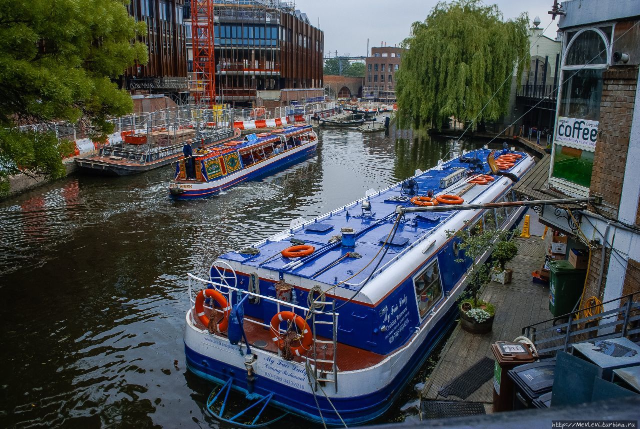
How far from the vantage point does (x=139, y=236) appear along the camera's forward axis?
1889cm

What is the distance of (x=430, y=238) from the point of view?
11336mm

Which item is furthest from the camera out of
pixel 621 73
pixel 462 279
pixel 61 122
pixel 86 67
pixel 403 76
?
pixel 403 76

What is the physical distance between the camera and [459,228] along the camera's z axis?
12656 mm

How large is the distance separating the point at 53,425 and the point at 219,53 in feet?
226

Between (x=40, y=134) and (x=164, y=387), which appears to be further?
(x=40, y=134)

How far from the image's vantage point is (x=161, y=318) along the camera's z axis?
12.7 meters

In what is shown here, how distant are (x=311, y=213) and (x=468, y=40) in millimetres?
25445

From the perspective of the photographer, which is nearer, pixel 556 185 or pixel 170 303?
pixel 556 185

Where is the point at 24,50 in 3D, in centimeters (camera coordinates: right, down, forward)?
(-723, -400, 1209)

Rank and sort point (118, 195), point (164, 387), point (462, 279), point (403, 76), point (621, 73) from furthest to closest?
point (403, 76), point (118, 195), point (462, 279), point (164, 387), point (621, 73)

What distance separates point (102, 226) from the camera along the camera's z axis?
19.9m

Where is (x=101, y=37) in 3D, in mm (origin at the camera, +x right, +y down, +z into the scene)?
(-6949, -5607, 15680)

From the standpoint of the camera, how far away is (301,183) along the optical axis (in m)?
29.2

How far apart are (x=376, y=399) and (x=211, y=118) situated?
3801 cm

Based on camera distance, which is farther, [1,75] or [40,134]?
[40,134]

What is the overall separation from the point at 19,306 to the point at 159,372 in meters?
5.37

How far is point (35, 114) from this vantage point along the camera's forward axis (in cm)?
1239

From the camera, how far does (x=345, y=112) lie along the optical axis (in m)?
78.2

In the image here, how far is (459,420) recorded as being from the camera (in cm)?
125

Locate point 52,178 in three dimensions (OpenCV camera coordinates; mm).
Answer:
(-7323, -971, 13500)

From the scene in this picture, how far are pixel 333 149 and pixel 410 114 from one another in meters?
7.44

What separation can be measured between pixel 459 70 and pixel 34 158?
1337 inches
